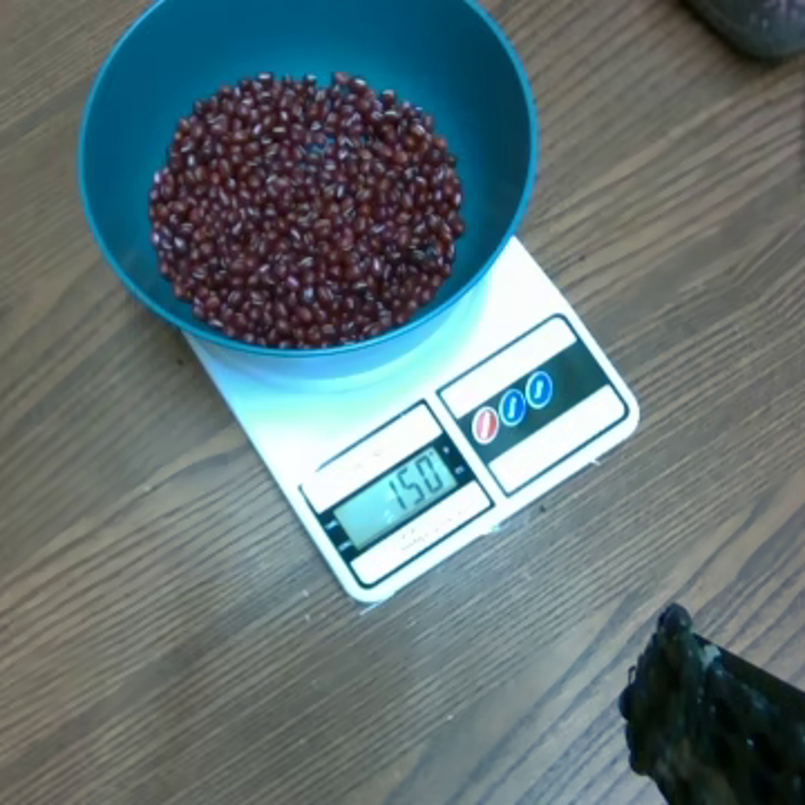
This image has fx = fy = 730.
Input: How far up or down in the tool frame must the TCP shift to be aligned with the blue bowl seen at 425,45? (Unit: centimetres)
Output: It's 7.4 centimetres up in the gripper's frame.
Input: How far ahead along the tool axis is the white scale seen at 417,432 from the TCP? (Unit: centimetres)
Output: 21.1 centimetres from the fingertips.
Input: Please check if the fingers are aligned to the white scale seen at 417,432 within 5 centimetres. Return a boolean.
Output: False
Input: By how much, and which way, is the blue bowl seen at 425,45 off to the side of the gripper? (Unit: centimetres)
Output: Something like 5.1 centimetres right.
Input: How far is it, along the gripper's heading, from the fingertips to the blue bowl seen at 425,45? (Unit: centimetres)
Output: Close to 26.2 centimetres.
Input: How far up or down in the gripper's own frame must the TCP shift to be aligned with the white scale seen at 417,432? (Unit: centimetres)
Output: Move the gripper 7.9 centimetres down.
